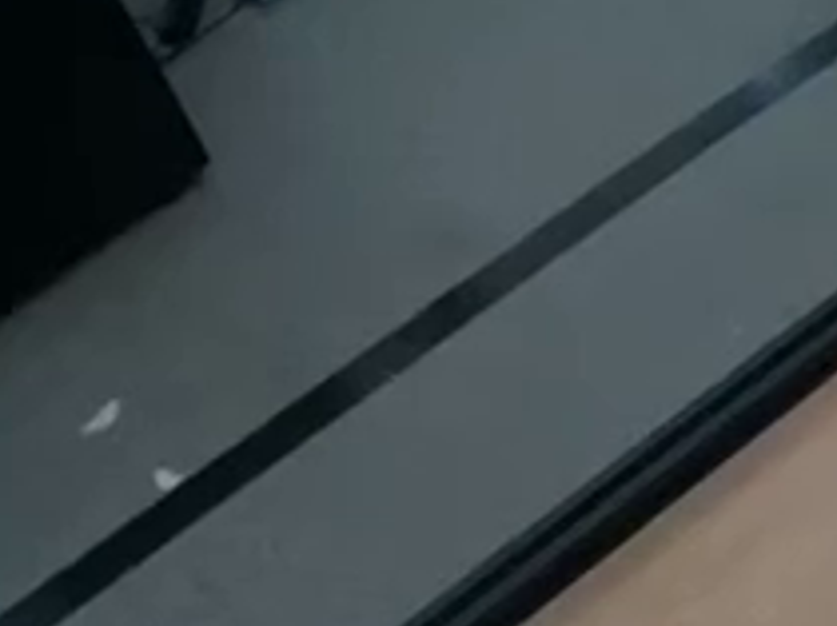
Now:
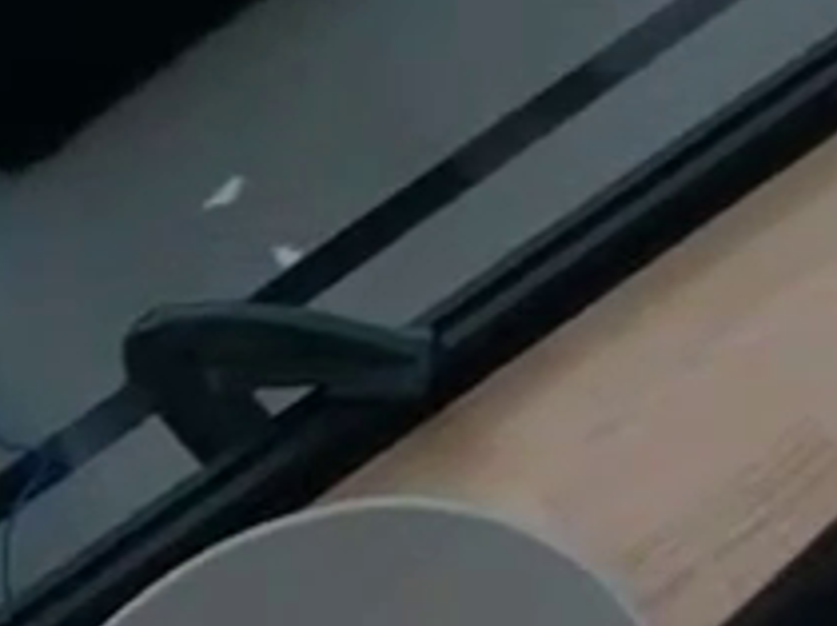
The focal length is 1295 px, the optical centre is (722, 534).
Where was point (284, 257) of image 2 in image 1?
[165, 480]
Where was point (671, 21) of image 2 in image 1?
[535, 248]
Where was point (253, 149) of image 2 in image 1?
[129, 374]
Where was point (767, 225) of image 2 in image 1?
[675, 544]
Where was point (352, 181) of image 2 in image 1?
[231, 404]
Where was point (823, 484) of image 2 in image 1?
out of view
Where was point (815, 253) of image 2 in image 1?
[716, 568]
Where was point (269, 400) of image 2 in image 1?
out of view
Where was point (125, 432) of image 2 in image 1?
out of view
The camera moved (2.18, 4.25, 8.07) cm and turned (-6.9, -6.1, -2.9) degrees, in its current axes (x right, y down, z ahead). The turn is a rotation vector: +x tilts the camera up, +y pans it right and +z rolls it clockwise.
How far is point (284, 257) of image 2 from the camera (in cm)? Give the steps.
Match in image 1: (165, 480)
Lens distortion: small
Corrected for the turn = (165, 480) rotated by (6.9, 6.1, 2.9) degrees = (323, 303)
Parallax in y = 303 - 257 = 46 px
Pixels from centre = 303 - 534 = -231 px
Depth = (focal length * move down - pixels from centre * move ahead) / parallax = (1295 * 4.25 - (-231) * 8.07) / 46 = (5503.75 - (-1864.17)) / 46 = 7367.92 / 46 = 160.2 cm
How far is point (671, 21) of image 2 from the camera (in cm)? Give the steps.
Match in image 1: (535, 248)
Lens distortion: small
Corrected for the turn = (535, 248) rotated by (6.9, 6.1, 2.9) degrees = (689, 77)
Parallax in y = 77 - 21 = 56 px
Pixels from centre = 77 - 534 = -457 px
Depth = (focal length * move down - pixels from centre * move ahead) / parallax = (1295 * 4.25 - (-457) * 8.07) / 56 = (5503.75 - (-3687.99)) / 56 = 9191.74 / 56 = 164.1 cm
